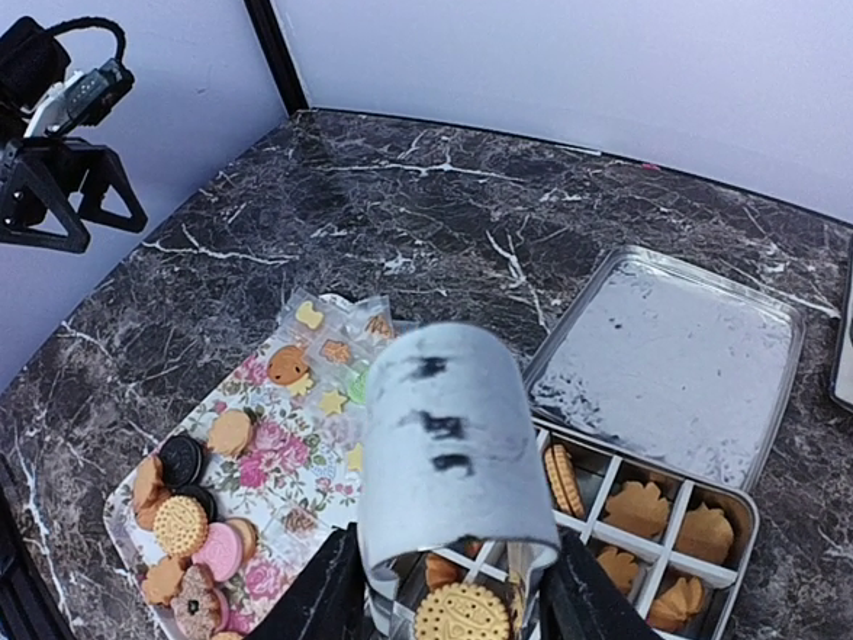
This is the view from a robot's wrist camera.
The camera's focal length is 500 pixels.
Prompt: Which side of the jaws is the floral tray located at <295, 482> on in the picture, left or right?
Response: Left.

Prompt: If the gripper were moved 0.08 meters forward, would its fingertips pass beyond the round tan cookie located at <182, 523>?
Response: No.

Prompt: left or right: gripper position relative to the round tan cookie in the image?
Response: Right.

